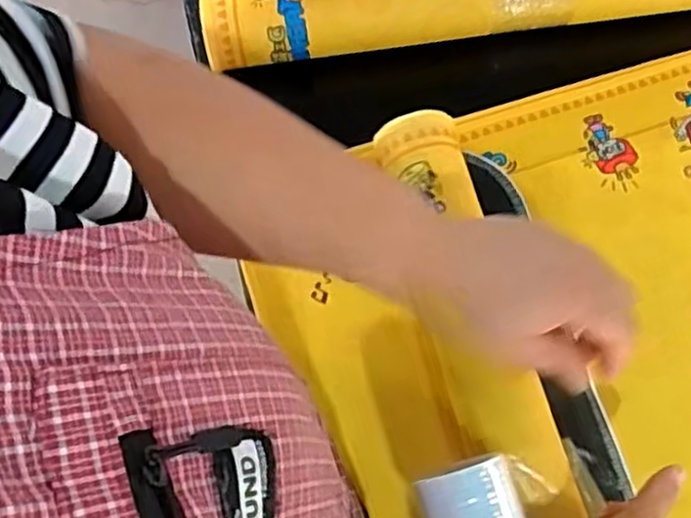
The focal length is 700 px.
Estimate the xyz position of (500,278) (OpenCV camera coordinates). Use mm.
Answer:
(82, 10, 367)

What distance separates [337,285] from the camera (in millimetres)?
509

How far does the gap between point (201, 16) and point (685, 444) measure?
0.470 m

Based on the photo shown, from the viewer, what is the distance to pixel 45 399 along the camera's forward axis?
197mm

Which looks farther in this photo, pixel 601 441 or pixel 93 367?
pixel 601 441

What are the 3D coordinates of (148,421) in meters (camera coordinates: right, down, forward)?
(-0.057, 0.047, 0.217)

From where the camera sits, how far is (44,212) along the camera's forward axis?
23.9cm

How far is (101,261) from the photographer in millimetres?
241

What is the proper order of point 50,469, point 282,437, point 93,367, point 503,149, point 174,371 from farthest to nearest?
point 503,149
point 282,437
point 174,371
point 93,367
point 50,469

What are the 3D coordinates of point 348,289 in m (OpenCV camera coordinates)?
(0.003, 0.022, 0.507)

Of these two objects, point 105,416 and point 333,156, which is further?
point 333,156

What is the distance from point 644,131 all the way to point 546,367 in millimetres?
252

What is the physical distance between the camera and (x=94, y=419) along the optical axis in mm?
204

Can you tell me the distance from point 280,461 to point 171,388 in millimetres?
52

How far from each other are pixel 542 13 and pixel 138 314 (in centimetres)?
44.8

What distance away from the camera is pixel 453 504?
1.154 ft

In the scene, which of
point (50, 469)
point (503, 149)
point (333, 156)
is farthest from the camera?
point (503, 149)

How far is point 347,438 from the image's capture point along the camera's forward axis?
1.542ft

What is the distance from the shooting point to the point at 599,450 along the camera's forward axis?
0.449 m

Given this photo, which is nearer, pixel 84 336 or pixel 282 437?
pixel 84 336

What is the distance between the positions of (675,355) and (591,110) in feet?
0.656

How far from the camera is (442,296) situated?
0.379 meters

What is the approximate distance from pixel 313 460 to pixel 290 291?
22.7 centimetres
